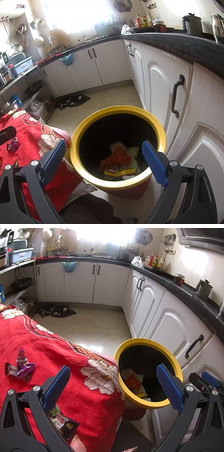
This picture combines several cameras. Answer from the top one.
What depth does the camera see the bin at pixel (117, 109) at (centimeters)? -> Approximately 37.4 centimeters
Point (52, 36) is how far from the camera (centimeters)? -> Approximately 132.6 centimeters
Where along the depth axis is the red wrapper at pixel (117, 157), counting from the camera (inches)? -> Approximately 15.1 inches
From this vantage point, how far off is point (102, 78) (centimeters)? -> Approximately 145.2 centimeters
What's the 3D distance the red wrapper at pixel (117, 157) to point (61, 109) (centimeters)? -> Approximately 135.0 centimeters
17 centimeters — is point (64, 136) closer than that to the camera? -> Nope
